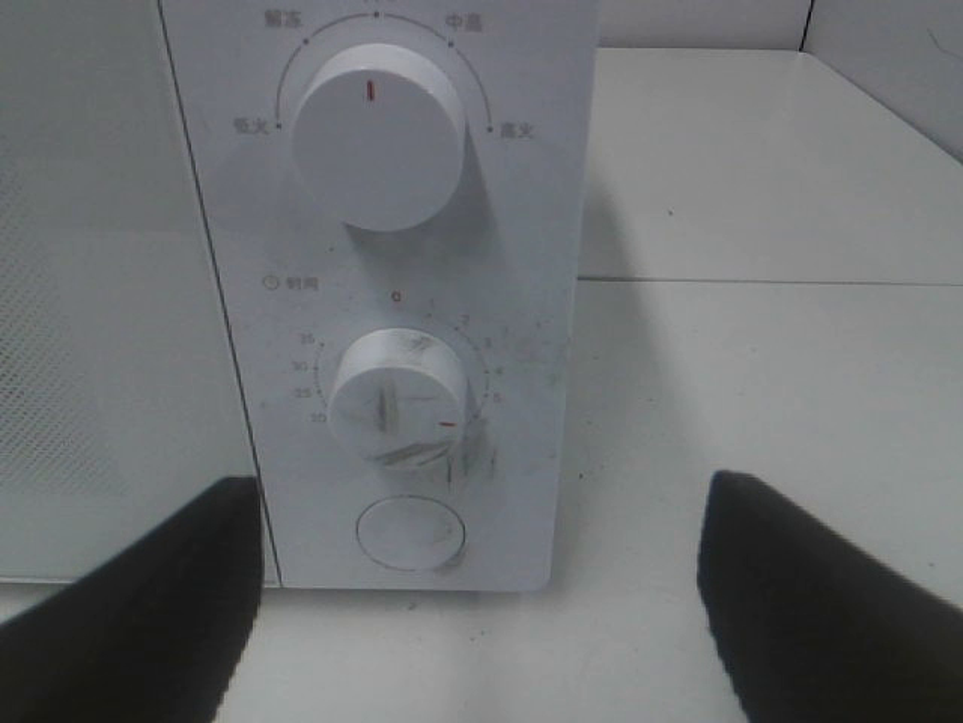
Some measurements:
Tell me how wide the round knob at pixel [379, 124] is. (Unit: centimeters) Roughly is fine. It's about 4 cm across.
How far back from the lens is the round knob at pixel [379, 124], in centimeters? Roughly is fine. Approximately 16 cm.
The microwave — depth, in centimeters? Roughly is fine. 19 cm or so.
